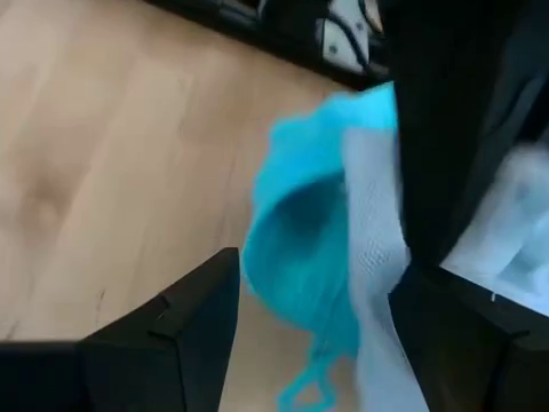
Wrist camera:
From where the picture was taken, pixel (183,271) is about 9 inches away.
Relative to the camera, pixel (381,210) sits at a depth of 4 inches.
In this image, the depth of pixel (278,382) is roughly 9 inches.
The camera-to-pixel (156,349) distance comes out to 2 inches.
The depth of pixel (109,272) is 9 inches.
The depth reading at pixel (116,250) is 9 inches.
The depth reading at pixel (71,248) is 9 inches.
